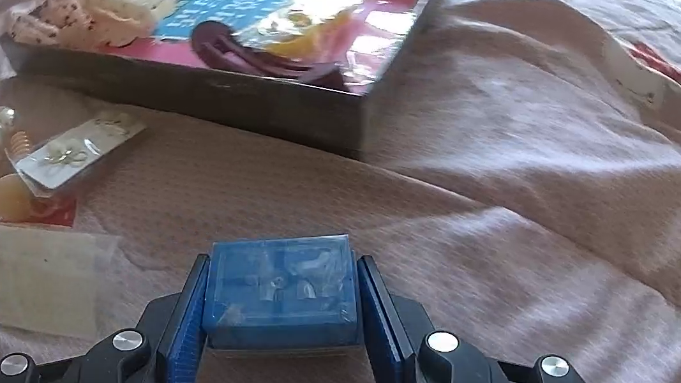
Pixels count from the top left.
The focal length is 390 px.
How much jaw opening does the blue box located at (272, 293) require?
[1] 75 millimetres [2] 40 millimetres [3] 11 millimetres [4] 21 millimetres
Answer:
[2]
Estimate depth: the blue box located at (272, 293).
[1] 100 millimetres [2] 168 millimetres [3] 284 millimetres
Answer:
[1]
